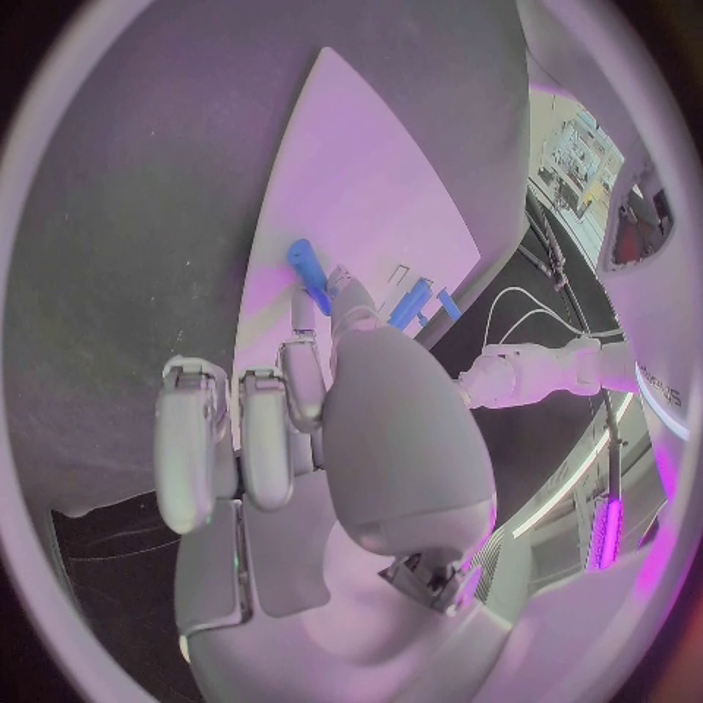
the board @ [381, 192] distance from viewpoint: 4 inches
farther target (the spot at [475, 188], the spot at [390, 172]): The spot at [475, 188]
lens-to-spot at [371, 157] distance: 3 inches
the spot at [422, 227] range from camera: 6 inches
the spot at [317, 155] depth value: 3 inches
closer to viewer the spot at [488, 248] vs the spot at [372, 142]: The spot at [372, 142]
